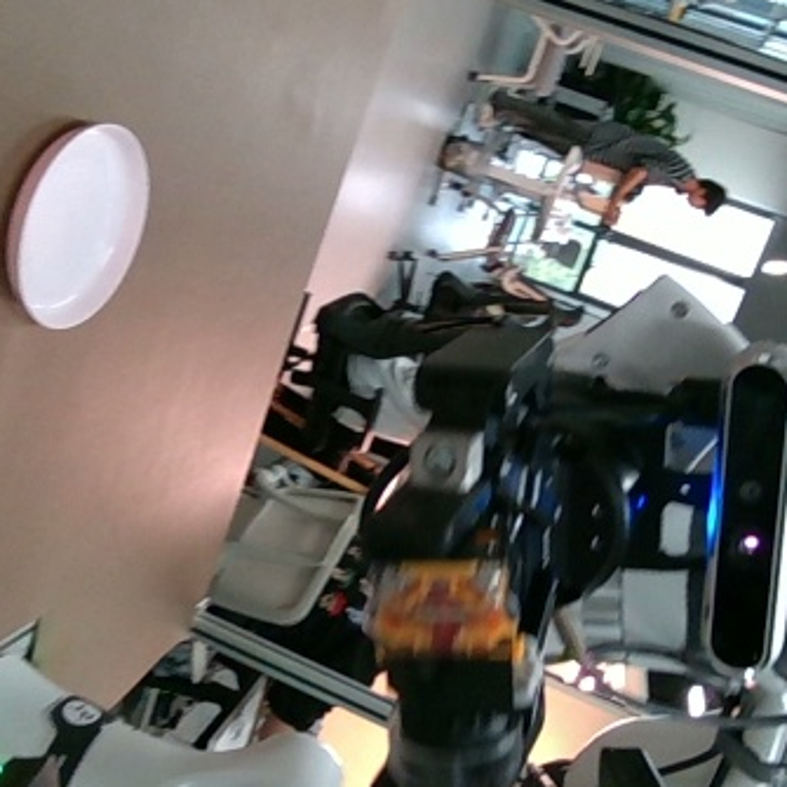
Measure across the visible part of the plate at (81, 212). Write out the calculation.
Actual size ≈ 18.5 cm
Opposite edges: (50, 328), (101, 125)
Size in pixels = sqrt((101 - 50)^2 + (328 - 125)^2) = 209 px
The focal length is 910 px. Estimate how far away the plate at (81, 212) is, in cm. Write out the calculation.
Distance from the camera = focal length * actual size / size in pixels = 910 * 18.5 / 209 = 80.6 cm
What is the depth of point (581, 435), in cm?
30.0
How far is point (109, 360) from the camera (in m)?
0.979
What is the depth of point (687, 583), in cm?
30.4
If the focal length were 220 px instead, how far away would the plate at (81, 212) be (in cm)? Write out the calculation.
Distance from the camera = focal length * actual size / size in pixels = 220 * 18.5 / 209 = 19.5 cm
